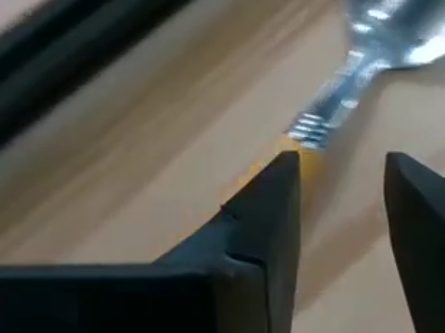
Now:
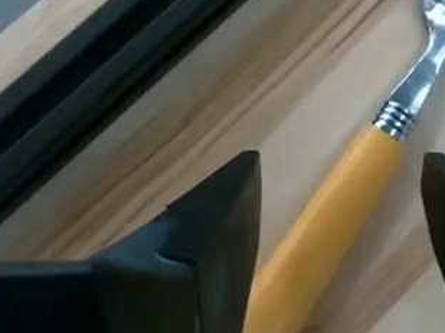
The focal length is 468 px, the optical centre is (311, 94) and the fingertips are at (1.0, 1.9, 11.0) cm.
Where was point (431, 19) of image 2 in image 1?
[358, 35]
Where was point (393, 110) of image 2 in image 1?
[311, 122]
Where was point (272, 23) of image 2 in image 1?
[209, 29]
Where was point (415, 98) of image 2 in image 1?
[335, 112]
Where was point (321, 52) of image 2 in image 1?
[254, 59]
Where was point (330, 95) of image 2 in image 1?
[259, 101]
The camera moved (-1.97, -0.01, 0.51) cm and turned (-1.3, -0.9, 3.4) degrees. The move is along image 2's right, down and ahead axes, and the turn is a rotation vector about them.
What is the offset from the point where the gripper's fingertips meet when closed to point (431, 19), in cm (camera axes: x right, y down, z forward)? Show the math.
Same point in image 1: (358, 35)
Lens distortion: small
Corrected for the turn = (358, 35) rotated by (1.3, 0.9, -3.4) degrees = (362, 21)
Shift in x = 362 - 431 = -69 px
Pixels from centre = 362 - 311 = 51 px
Depth = (focal length × move right - pixels from centre × move ahead) / shift = (468 × (-1.97) - 51 × 0.51) / (-69) = (-921.96 - 26.01) / (-69) = -947.97 / (-69) = 13.7 cm
Right of the camera = (x - centre x) × depth / focal length = (431 - 311) × 13.7 / 468 = 3.5 cm
Down from the camera = (y - centre y) × depth / focal length = (19 - 94) × 13.7 / 468 = -2.2 cm
From the fingertips = (right, down, depth) - fingertips = (3.5, -2.2, 13.7) - (1.0, 1.9, 11.0) = (2.5, -4.1, 2.7) cm
Between the fingers? no
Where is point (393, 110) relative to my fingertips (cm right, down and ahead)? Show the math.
Same point in image 1: (311, 122)
Lens distortion: small
Corrected for the turn = (311, 122) rotated by (1.3, 0.9, -3.4) degrees = (320, 111)
Shift in x = 320 - 393 = -73 px
Pixels from centre = 320 - 311 = 9 px
Depth = (focal length × move right - pixels from centre × move ahead) / shift = (468 × (-1.97) - 9 × 0.51) / (-73) = (-921.96 - 4.59) / (-73) = -926.55 / (-73) = 12.7 cm
Right of the camera = (x - centre x) × depth / focal length = (393 - 311) × 12.7 / 468 = 2.2 cm
Down from the camera = (y - centre y) × depth / focal length = (110 - 94) × 12.7 / 468 = 0.4 cm
From the fingertips = (right, down, depth) - fingertips = (2.2, 0.4, 12.7) - (1.0, 1.9, 11.0) = (1.2, -1.5, 1.7) cm
Between the fingers? no
